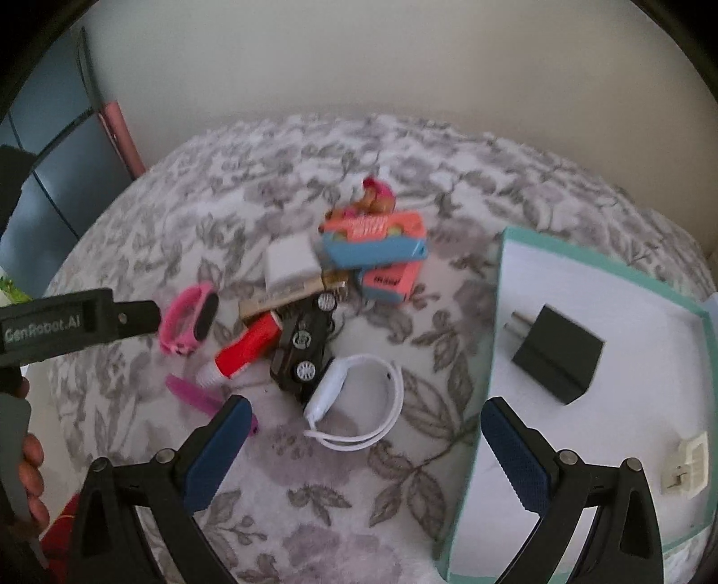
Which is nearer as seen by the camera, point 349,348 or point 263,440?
point 263,440

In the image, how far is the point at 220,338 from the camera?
0.194 m

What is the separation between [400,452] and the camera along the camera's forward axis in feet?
0.468

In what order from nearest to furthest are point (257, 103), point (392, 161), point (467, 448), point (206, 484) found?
point (206, 484)
point (467, 448)
point (392, 161)
point (257, 103)

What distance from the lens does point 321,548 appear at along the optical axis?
0.114 metres

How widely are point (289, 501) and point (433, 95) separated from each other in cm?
57.0

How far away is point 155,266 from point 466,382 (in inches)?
13.42

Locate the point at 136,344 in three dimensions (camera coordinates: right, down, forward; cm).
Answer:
(-22.1, 2.7, 20.0)

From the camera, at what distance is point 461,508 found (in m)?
0.098

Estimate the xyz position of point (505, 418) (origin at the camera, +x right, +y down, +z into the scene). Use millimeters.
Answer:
(51, 37, 86)

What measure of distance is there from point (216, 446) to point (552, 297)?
228 mm

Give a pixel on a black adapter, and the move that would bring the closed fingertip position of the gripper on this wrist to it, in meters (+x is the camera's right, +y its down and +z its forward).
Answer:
[558, 356], offset (0.110, -0.014, 0.000)

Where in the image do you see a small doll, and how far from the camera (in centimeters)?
(377, 197), 21.5 centimeters

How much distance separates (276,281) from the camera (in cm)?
18.5

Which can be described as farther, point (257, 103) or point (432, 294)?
point (257, 103)

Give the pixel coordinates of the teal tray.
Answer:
[513, 479]

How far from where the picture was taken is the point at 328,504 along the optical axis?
0.129 meters

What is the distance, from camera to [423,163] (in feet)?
0.958

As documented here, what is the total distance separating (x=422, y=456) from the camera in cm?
13.9

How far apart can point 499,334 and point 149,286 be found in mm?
339
